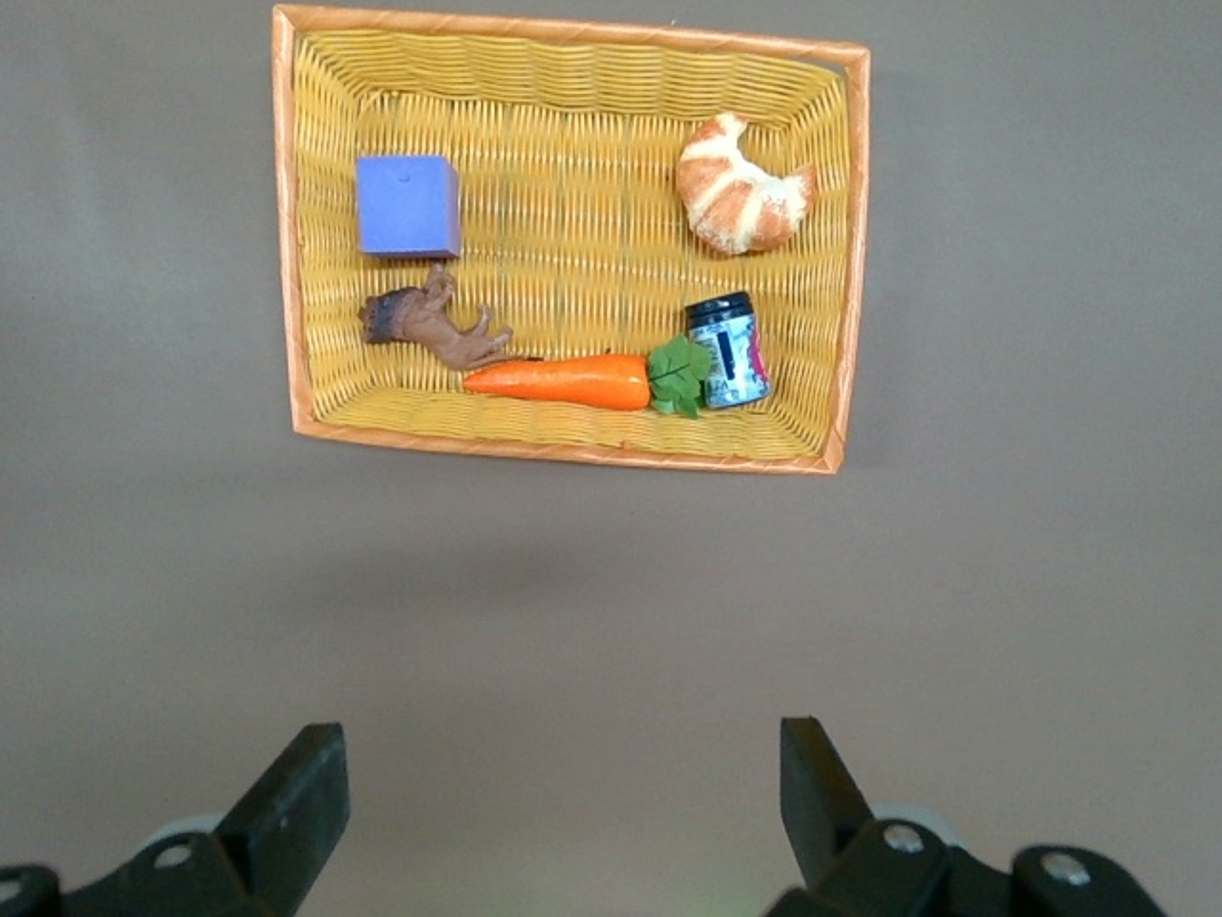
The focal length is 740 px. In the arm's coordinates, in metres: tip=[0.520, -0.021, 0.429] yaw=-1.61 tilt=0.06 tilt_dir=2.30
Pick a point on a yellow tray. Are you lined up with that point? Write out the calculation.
Yellow tray: pixel (573, 409)
Where the gripper would land: (616, 464)
Gap right in the image ~ -0.033 m
Gap up in the image ~ 0.036 m
Image right, in the arm's axes = (cos(yaw), sin(yaw)) = (cos(-1.61), sin(-1.61)) = (-0.039, -0.999)
Image up, in the arm's axes = (-sin(yaw), cos(yaw)) = (0.999, -0.039)
Move = gap right * image right + gap up * image up = -0.033 * (-0.039, -0.999) + 0.036 * (0.999, -0.039) = (0.037, 0.032) m
New position = tip + move = (0.520, -0.021) + (0.037, 0.032) = (0.557, 0.011) m
Length of the move = sqrt(0.037**2 + 0.032**2) = 0.049 m
Lined up (within 0.02 m)? 0.049 >= 0.02, so no
